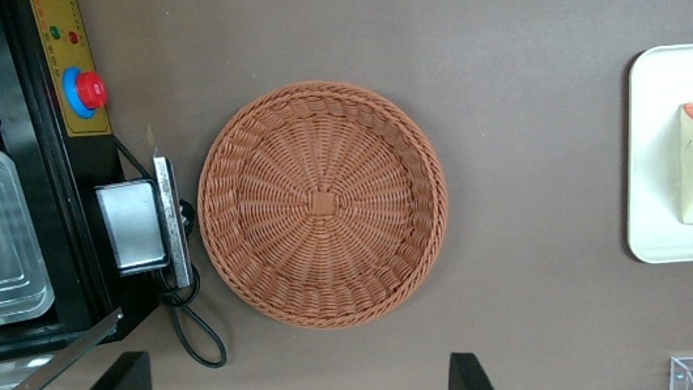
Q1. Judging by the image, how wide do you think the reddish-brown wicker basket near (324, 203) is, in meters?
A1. 0.288

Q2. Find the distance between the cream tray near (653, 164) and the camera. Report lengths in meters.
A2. 0.621

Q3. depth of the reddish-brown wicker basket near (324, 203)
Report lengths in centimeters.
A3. 62.9

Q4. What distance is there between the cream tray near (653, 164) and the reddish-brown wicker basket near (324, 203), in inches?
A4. 16.0

